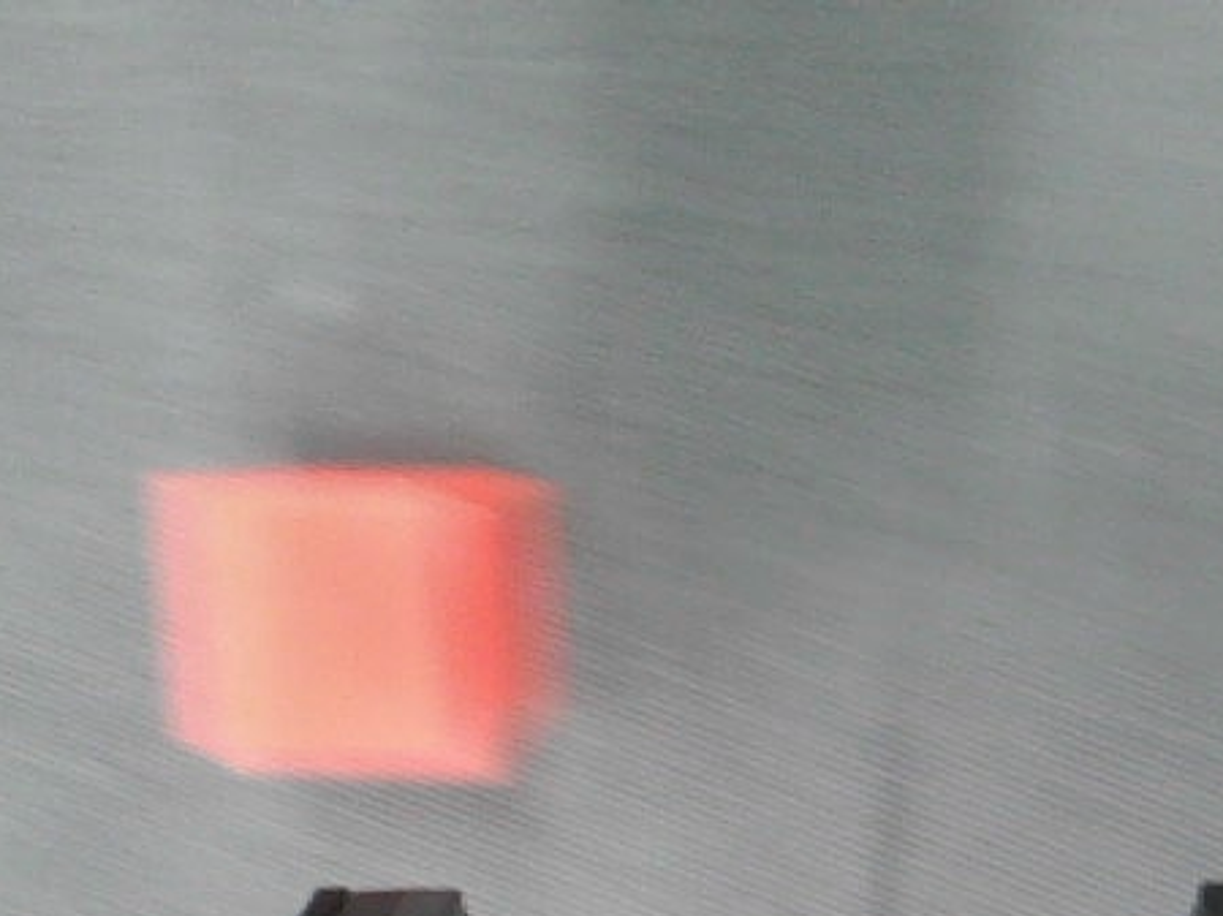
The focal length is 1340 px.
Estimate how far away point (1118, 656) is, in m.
0.193
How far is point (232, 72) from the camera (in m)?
0.185
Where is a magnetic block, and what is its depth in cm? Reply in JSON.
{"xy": [360, 618], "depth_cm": 16.1}
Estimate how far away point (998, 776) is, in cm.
19.7
